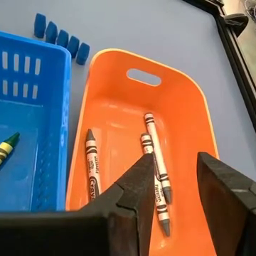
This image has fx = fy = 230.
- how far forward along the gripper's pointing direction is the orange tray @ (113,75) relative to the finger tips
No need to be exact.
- 112 millimetres
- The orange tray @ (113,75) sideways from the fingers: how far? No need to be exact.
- 44 millimetres left
